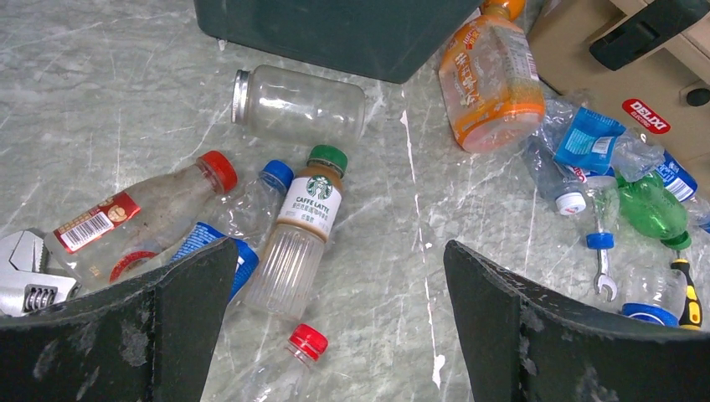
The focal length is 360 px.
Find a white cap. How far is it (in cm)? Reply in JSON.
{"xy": [570, 203], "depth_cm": 45.7}
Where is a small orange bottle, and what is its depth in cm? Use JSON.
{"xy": [494, 98], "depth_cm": 40.6}
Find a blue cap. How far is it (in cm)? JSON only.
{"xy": [599, 240], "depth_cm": 47.3}
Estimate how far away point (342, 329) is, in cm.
36.1
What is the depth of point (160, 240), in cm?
30.1
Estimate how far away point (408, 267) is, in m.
0.405
